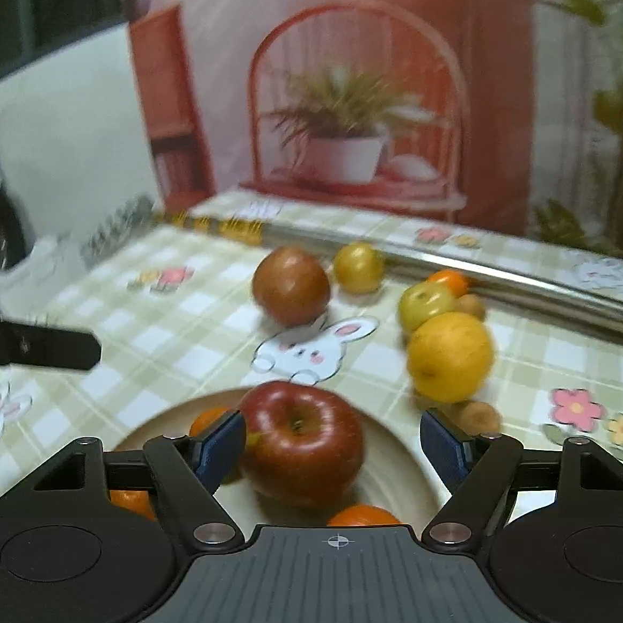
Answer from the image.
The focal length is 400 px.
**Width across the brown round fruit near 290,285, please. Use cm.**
approx. 5.9 centimetres

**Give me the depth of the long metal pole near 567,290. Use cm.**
approx. 29.4 centimetres

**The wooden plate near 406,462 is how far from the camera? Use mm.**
approx. 195 millimetres

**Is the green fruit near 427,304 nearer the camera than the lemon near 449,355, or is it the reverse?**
the lemon

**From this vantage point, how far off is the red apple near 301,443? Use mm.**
approx. 170 millimetres

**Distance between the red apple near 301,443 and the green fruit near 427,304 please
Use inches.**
approx. 5.9 inches

